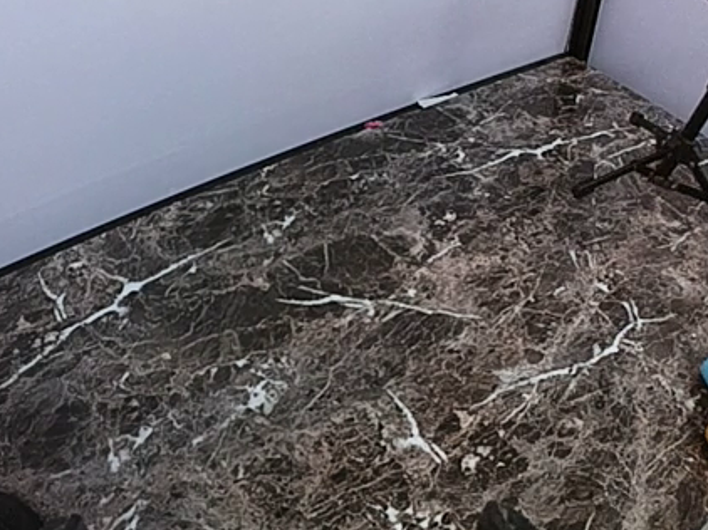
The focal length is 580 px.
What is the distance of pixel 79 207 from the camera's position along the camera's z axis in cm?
52.9

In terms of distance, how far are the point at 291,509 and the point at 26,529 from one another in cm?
18.0

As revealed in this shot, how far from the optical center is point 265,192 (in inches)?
22.74

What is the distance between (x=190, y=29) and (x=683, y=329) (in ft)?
1.750

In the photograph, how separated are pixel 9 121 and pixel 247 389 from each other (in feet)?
1.023

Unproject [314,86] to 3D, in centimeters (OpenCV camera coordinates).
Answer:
(-4.1, -19.9, 62.2)

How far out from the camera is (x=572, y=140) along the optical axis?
672 mm

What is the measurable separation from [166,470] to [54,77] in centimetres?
34.1

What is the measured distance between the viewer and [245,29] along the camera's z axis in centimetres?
52.6

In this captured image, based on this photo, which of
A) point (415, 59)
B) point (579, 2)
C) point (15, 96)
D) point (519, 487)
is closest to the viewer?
point (519, 487)

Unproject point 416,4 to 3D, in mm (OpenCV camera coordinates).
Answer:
(82, -308, 638)

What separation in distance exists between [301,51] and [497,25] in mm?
329

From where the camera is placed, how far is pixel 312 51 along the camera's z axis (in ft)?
1.944

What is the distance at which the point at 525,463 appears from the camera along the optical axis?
0.386 metres

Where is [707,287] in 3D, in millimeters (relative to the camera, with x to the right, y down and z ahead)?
(357, 25, 508)

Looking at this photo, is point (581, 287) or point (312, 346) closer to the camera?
point (312, 346)

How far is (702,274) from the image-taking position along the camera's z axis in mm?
521

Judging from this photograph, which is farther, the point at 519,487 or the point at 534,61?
the point at 534,61

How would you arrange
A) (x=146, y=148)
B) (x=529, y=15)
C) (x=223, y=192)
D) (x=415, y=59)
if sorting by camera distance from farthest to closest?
(x=529, y=15)
(x=415, y=59)
(x=223, y=192)
(x=146, y=148)

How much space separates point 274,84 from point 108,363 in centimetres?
33.7

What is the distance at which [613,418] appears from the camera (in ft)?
1.348

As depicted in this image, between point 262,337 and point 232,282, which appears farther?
point 232,282

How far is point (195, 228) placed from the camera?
536mm
